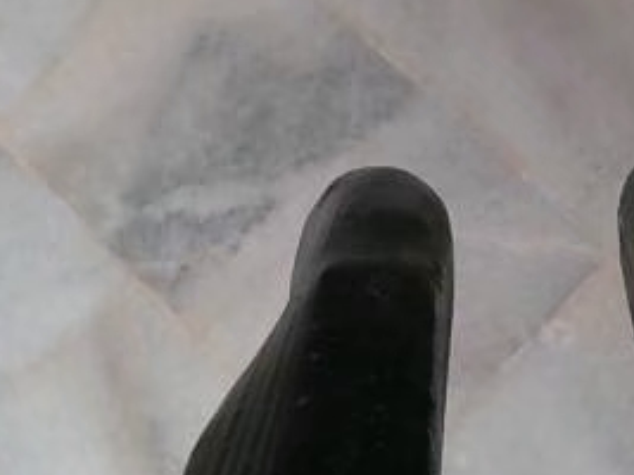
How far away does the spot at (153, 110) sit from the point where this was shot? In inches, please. About 30.0in from the camera.
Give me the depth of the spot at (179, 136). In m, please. Maybe 0.753m.
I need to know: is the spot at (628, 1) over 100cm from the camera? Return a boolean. False
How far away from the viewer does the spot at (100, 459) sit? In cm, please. 76.9cm or so.
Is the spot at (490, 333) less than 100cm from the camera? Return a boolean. True
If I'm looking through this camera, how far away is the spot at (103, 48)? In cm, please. The spot at (103, 48) sits about 77.9cm away.
